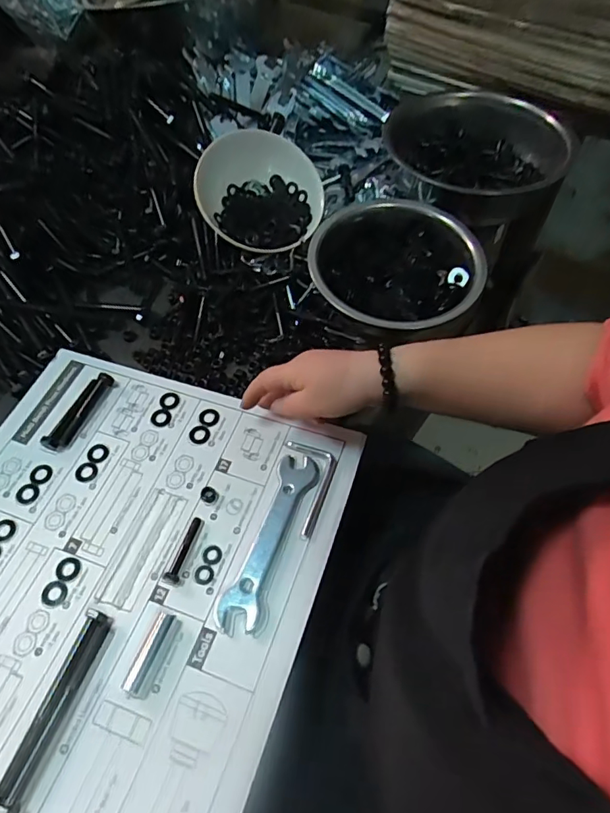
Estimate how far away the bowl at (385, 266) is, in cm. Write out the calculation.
Opposite edges: (308, 265), (487, 265)
Actual size across the line of sight ≈ 18.9 cm
Apparent size = 487 - 308 = 179 px
Focal length ≈ 510 px
Depth = focal length × actual size / apparent size = 510 × 18.9 / 179 = 53.8 cm
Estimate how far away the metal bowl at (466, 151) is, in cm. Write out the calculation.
Opposite edges: (384, 144), (574, 144)
Actual size across the line of sight ≈ 23.3 cm
Apparent size = 574 - 384 = 190 px
Depth = focal length × actual size / apparent size = 510 × 23.3 / 190 = 62.5 cm
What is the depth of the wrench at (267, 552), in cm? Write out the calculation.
Opposite edges: (296, 458), (226, 634)
Actual size across the line of sight ≈ 15.5 cm
Apparent size = √((296 - 226)² + (634 - 458)²) = 189 px
Depth = focal length × actual size / apparent size = 510 × 15.5 / 189 = 41.8 cm
